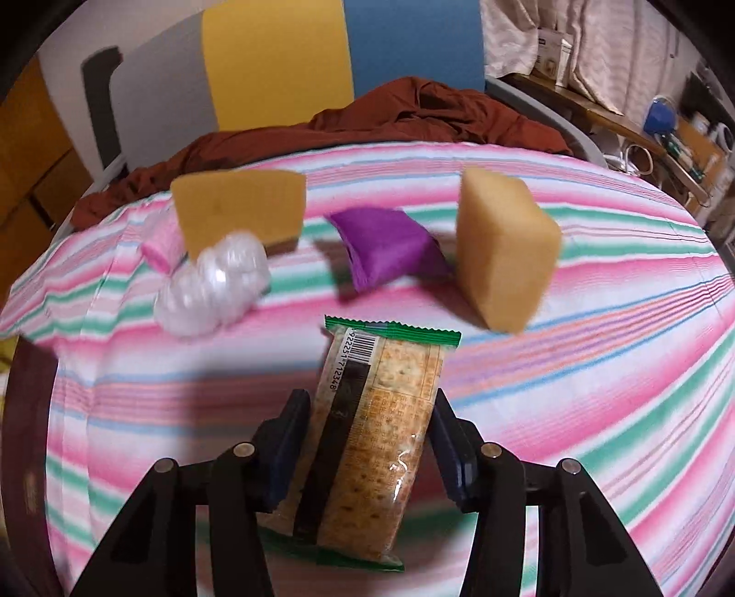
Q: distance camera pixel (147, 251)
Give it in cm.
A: 15.0
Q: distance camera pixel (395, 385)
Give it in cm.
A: 10.8
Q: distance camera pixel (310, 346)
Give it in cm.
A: 13.9
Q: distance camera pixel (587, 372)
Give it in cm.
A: 12.1
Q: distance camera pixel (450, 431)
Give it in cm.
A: 8.9
